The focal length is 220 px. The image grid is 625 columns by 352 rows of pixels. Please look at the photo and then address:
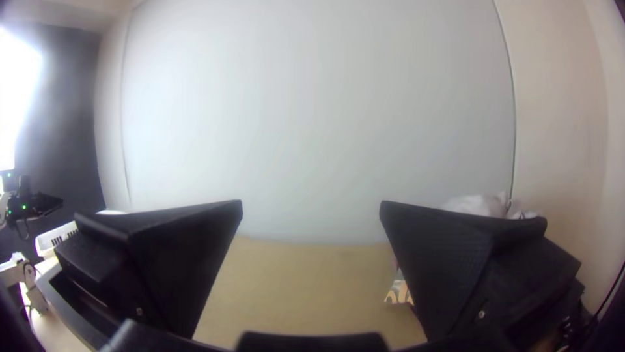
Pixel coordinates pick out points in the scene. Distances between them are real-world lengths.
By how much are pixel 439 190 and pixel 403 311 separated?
424 millimetres

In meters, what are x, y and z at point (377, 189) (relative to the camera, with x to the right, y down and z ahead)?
(0.199, 0.122, 0.662)

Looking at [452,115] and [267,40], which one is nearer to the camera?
[452,115]

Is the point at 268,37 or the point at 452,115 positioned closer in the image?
the point at 452,115

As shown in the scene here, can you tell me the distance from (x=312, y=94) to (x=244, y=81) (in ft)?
0.820

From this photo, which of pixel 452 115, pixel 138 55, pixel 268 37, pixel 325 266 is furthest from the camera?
pixel 138 55

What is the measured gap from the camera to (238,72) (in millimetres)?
725

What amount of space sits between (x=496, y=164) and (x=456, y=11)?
536mm

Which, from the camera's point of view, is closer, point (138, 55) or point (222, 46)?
point (222, 46)

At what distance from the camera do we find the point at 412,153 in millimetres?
629

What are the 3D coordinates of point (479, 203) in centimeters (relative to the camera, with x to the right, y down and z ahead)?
(25.2, 8.2, 26.3)

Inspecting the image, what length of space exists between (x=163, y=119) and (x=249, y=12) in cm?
59.6

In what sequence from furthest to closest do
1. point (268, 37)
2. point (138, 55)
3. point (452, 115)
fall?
point (138, 55) > point (268, 37) > point (452, 115)

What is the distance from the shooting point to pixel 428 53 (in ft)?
1.907

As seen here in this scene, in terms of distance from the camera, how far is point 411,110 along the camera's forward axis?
0.615 m

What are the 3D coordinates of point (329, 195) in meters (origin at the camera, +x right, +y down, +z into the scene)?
(0.050, 0.144, 0.698)

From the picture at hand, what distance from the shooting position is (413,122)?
2.030 feet

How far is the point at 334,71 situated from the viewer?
2.141ft

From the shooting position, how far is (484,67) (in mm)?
540

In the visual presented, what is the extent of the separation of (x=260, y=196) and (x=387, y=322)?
1.895ft

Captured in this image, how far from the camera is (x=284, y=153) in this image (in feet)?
2.350

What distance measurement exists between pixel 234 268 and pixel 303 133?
445mm

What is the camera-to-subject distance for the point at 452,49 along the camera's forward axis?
0.561m
